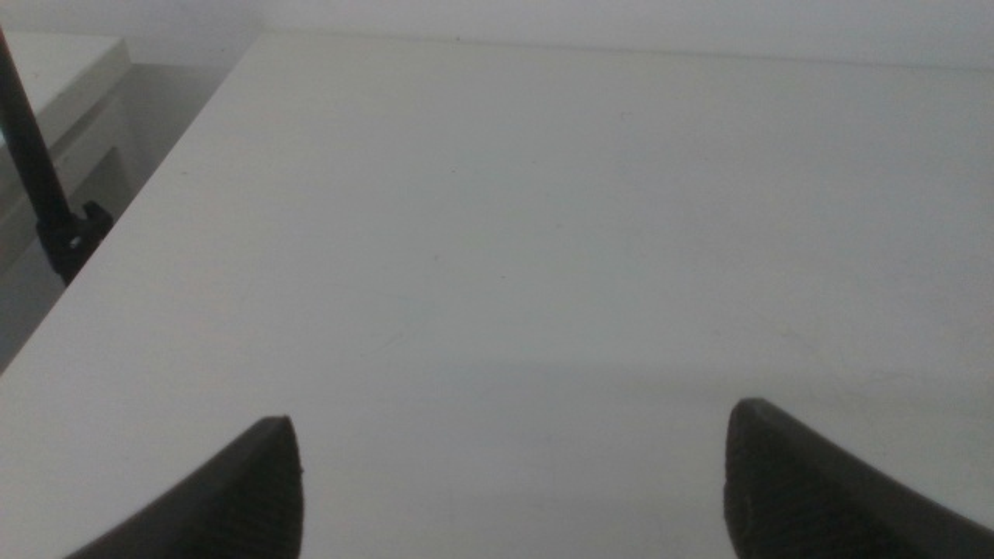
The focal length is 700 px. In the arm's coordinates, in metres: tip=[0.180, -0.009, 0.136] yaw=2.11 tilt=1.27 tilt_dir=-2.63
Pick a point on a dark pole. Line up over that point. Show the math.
Dark pole: pixel (38, 171)
Spot straight below the gripper: below the image
Error right in the image ≈ -0.276 m
Error up in the image ≈ 0.311 m
Image right, in the arm's axes = (cos(yaw), sin(yaw)) = (cos(2.11), sin(2.11)) = (-0.513, 0.858)
Image up, in the arm's axes = (-sin(yaw), cos(yaw)) = (-0.858, -0.513)
Move = error right * image right + error up * image up = -0.276 * (-0.513, 0.858) + 0.311 * (-0.858, -0.513) = (-0.125, -0.396) m
Goal = tip + move = (0.180, -0.009) + (-0.125, -0.396) = (0.055, -0.405) m
Distance to move = sqrt((-0.125)^2 + (-0.396)^2) = 0.415 m
Already lined up (within 0.02 m)? 0.415 >= 0.02, so no
